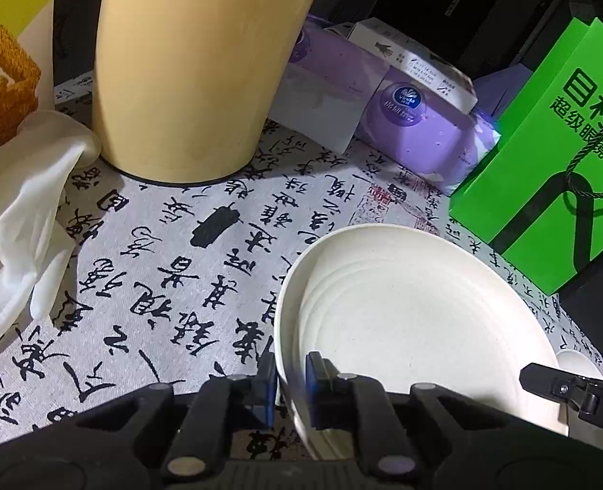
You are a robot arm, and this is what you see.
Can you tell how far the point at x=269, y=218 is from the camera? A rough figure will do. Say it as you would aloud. Twenty-six centimetres
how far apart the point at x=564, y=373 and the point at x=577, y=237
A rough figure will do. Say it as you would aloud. Twenty-two centimetres
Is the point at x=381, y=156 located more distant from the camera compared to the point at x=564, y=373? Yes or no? Yes
